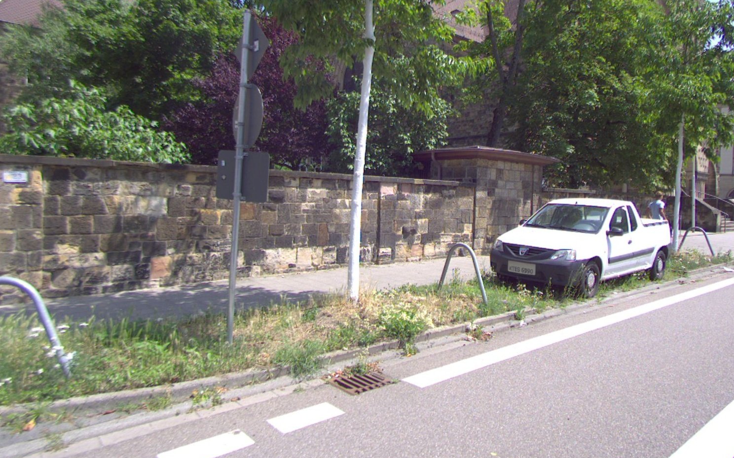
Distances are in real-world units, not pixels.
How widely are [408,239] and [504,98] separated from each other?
7.50 meters

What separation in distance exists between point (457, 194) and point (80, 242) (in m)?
7.72

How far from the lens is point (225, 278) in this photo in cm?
814

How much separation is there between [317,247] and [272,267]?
96cm

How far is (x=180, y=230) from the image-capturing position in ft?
25.4

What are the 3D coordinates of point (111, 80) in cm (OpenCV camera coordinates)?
(-830, -468, 1612)

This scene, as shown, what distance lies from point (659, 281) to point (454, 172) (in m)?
5.37

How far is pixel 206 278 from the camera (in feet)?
26.3

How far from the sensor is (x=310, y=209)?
29.9ft

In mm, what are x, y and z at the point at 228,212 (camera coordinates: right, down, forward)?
(-2278, -269, 8199)

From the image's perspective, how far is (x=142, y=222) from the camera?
7.39 metres

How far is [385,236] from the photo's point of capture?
10236 millimetres

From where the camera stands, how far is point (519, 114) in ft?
72.8

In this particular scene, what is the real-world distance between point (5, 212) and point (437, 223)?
787cm

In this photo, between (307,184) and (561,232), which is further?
(307,184)

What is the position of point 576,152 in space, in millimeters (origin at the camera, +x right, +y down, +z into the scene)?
(7698, -2683, 17528)

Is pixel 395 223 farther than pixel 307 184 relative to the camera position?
Yes

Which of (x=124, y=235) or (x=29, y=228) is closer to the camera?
(x=29, y=228)

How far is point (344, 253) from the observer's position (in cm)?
967

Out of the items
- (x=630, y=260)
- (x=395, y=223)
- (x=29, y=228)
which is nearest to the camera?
(x=29, y=228)

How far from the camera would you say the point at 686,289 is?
8500mm

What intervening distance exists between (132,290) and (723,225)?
2840cm

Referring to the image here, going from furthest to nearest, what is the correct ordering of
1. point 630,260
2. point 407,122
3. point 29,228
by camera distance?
point 407,122, point 630,260, point 29,228
